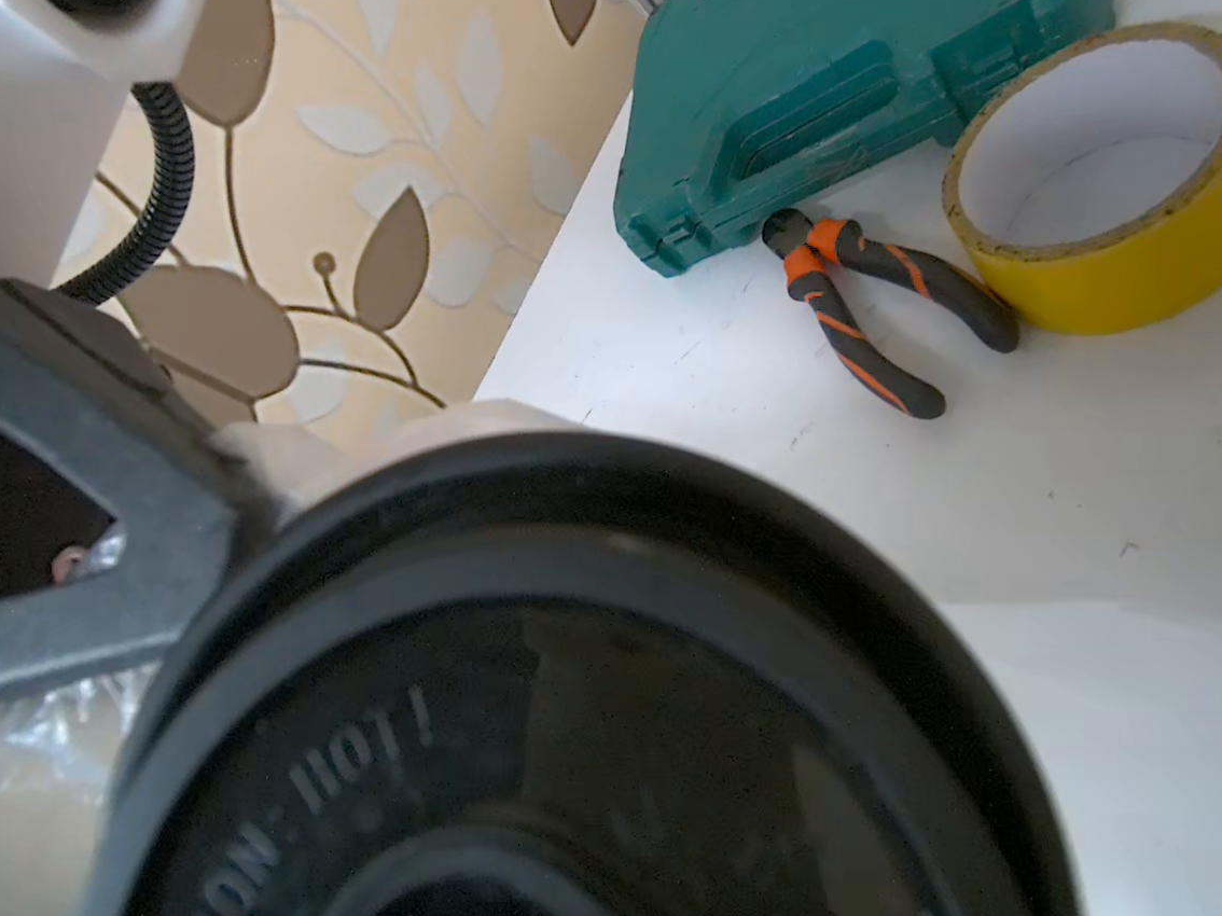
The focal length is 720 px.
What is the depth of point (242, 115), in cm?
51.5
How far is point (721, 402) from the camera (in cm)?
38.8
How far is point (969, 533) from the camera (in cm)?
27.5
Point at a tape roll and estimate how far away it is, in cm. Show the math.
Pixel: (1121, 264)
Edge pixels: (1056, 55), (1183, 310)
Size in pixels = √((1183 - 1056)² + (310 - 55)²) = 285 px
Actual size ≈ 10.0 cm
Distance from the camera = focal length × actual size / size in pixels = 720 × 10.0 / 285 = 25.3 cm
